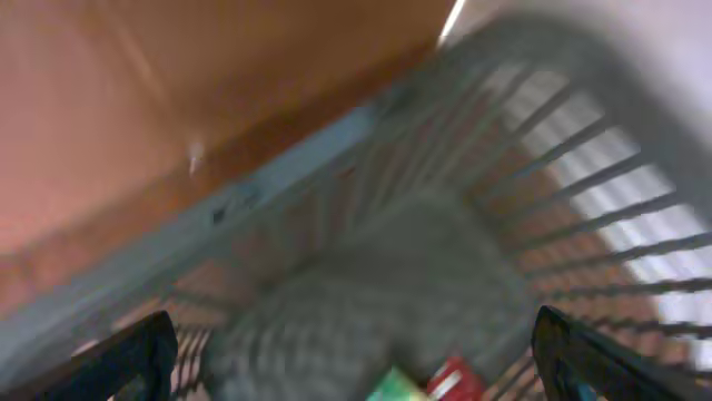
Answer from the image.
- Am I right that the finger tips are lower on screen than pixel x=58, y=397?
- No.
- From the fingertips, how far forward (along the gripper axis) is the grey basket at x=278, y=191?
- 10.2 cm.
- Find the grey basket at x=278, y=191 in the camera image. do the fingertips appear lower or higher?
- Lower.
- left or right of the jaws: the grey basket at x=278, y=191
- Left.
